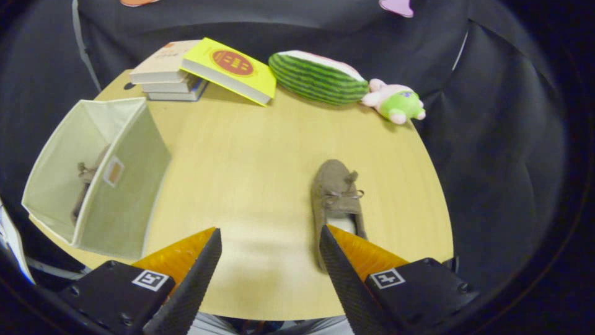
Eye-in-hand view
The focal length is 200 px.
What's the z-distance of the spot at (133, 97) from the camera? Answer: The depth of the spot at (133, 97) is 457 mm.
what is distance between the spot at (133, 97) and the spot at (323, 8) Answer: The spot at (133, 97) and the spot at (323, 8) sit about 747 mm from each other.
Report the depth value at the spot at (323, 8). Answer: Relative to the camera, the spot at (323, 8) sits at a depth of 503 mm.
Estimate the distance between the camera and the spot at (220, 208). Answer: The distance between the lens and the spot at (220, 208) is 352 mm.
